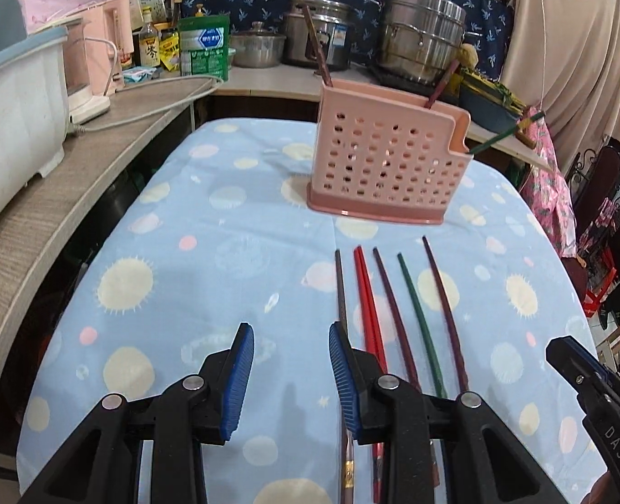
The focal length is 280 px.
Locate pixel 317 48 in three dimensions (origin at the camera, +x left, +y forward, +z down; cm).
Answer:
(-1.2, 23.8, -21.5)

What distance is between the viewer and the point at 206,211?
0.30 m

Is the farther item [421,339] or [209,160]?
[209,160]

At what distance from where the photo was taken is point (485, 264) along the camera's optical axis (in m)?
0.31

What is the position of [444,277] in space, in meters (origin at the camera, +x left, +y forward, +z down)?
(-0.148, 0.282, 0.028)

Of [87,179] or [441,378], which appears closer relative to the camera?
[441,378]

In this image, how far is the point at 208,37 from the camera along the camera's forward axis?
46.1 centimetres

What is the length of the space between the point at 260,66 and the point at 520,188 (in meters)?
0.99

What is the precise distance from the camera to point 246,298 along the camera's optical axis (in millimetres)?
238

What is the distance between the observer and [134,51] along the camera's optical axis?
2.026ft

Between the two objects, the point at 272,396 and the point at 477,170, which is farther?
the point at 477,170

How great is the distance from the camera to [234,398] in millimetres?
78

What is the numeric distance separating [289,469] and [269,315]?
12.7cm

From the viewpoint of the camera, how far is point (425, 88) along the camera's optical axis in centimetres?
71.1

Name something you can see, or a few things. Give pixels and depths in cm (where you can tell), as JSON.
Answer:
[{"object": "pink perforated utensil holder", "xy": [385, 161], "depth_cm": 28.3}, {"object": "blue patterned tablecloth", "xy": [208, 252], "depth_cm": 26.5}, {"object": "wooden counter", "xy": [39, 216]}]

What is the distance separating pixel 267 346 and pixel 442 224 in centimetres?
27.3

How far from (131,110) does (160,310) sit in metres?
0.38

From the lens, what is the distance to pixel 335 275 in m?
0.27
